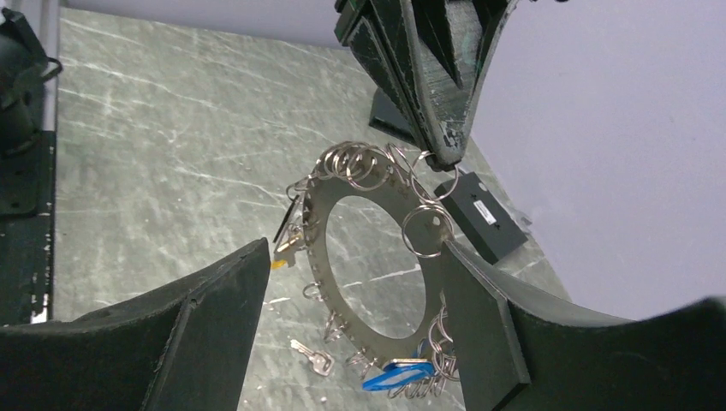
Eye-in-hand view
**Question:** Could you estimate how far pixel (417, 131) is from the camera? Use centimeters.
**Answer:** 16.4 cm

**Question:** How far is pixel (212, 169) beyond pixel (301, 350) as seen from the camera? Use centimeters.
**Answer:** 8.3 cm

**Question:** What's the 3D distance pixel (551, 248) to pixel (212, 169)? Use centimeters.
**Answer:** 58.8 cm

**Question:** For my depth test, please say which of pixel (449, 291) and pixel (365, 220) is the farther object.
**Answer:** Pixel (365, 220)

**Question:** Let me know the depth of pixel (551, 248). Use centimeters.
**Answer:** 67.9 cm

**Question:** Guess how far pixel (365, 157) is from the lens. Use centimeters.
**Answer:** 17.7 cm

